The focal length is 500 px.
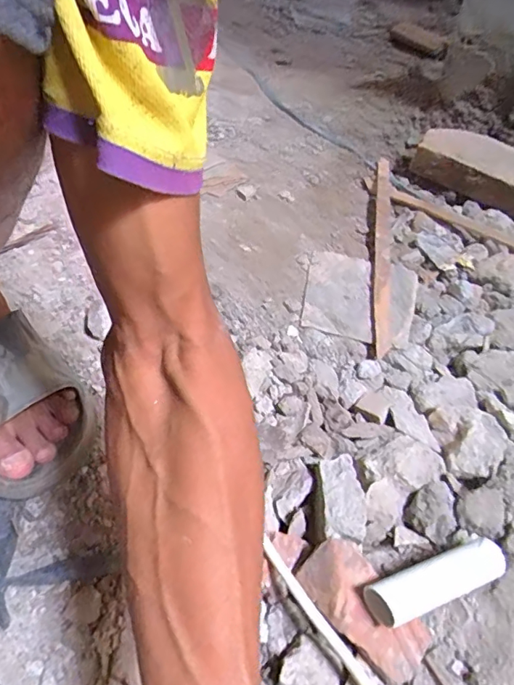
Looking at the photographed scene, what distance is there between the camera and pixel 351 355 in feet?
1.987

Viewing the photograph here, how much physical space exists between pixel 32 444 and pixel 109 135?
1.140 ft

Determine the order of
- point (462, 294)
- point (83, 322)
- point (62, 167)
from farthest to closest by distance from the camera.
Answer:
1. point (462, 294)
2. point (83, 322)
3. point (62, 167)

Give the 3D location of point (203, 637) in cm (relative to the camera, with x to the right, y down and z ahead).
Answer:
(-2.3, 12.9, 21.8)

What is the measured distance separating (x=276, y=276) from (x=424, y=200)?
314 mm

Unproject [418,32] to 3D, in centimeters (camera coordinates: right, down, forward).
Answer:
(42.3, -81.2, 130.3)

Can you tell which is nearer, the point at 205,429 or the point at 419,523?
the point at 205,429

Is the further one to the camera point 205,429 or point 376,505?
point 376,505

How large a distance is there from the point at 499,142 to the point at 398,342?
1.509 ft

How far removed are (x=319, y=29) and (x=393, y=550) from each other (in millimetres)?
1402

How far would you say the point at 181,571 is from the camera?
227 millimetres

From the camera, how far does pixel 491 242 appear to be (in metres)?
0.750

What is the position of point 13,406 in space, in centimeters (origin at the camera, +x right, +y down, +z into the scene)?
(-21.8, 5.7, 44.5)

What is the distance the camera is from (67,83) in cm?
18.7

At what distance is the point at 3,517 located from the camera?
16.72 inches

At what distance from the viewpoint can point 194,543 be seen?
0.753 feet

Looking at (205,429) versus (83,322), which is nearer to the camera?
(205,429)

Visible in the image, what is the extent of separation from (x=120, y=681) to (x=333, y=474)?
233 mm

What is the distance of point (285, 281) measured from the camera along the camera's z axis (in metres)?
0.681

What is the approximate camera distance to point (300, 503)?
471 mm

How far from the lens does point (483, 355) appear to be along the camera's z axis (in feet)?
2.046

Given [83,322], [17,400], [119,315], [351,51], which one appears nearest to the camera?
[119,315]

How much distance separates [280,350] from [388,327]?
0.475 ft
